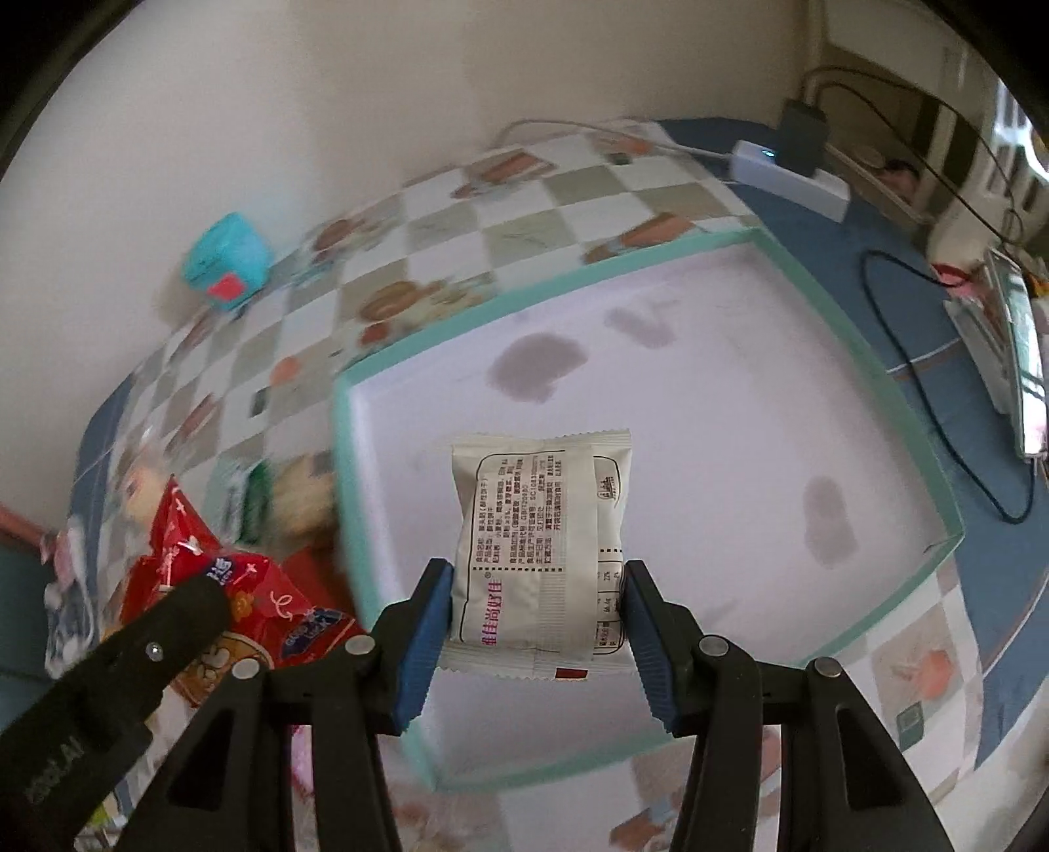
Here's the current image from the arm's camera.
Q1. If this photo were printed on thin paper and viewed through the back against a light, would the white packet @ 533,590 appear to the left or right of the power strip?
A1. right

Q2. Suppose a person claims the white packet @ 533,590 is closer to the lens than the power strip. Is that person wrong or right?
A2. right

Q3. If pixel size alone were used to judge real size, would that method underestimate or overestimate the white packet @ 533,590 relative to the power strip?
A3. overestimate

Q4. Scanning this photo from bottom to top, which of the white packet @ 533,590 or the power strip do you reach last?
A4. the power strip

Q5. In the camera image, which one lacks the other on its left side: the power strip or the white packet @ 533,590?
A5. the white packet

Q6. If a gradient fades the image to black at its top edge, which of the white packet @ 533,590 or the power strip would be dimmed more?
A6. the power strip

